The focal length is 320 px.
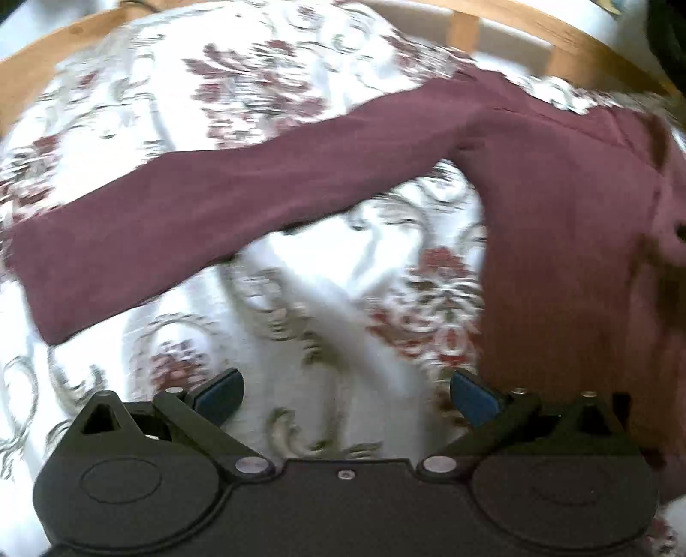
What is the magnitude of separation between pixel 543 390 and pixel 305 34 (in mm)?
452

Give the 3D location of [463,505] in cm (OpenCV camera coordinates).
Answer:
(2.1, 3.8, 4.6)

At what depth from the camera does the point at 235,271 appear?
0.20 m

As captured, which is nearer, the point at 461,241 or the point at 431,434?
the point at 431,434

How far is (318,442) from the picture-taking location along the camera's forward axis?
154 millimetres

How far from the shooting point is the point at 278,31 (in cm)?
28.2

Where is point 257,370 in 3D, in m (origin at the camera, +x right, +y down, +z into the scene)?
(-0.051, 0.042, 0.172)

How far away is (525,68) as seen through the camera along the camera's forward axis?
39.1 centimetres

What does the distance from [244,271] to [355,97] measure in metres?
0.25

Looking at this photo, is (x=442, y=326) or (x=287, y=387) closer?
(x=287, y=387)

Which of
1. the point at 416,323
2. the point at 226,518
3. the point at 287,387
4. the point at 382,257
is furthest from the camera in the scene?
the point at 382,257

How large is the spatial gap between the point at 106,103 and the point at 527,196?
400 millimetres

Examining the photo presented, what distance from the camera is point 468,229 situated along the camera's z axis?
0.25 metres

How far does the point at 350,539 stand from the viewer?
41mm

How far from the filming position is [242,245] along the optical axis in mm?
200

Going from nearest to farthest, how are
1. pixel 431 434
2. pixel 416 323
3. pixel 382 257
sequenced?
pixel 431 434 < pixel 416 323 < pixel 382 257

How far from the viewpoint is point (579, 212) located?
26.2 cm

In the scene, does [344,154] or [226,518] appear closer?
[226,518]

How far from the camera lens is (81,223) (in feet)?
0.50

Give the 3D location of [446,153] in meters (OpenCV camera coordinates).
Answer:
(0.092, -0.132, 0.267)

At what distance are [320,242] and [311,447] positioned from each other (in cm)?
14.4

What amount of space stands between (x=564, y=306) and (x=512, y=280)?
0.05 meters

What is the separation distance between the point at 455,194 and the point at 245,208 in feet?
0.58
